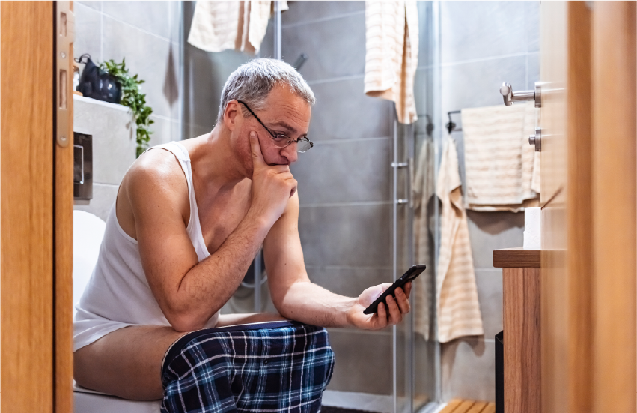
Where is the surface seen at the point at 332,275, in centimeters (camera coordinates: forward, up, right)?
(239, -29, 6)

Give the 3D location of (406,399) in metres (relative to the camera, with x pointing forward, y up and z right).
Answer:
(2.23, -0.77, 0.35)

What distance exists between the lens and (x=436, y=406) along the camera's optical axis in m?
2.44

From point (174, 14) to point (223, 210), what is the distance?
133 centimetres

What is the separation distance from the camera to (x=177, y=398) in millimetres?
899

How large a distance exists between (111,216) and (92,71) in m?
0.78

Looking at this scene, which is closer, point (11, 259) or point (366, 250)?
point (11, 259)

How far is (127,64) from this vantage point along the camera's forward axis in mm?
2141

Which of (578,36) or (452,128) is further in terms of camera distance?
(452,128)

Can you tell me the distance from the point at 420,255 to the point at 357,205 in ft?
1.12

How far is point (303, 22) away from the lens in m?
2.44

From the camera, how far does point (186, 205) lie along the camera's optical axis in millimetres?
1188

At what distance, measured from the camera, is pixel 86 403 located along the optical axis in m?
1.01

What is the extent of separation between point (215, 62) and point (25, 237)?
1946mm

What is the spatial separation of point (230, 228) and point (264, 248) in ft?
0.40

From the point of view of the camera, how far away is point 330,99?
246cm

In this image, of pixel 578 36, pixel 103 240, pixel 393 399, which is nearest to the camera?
pixel 578 36

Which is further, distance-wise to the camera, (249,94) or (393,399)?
(393,399)

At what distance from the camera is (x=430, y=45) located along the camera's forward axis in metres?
2.50

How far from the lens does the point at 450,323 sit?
96.5 inches

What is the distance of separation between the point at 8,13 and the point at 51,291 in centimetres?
24

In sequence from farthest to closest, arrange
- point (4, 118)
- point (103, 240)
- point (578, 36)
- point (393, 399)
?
1. point (393, 399)
2. point (103, 240)
3. point (4, 118)
4. point (578, 36)

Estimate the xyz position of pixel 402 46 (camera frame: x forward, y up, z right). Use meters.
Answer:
(2.14, 0.61, 0.32)
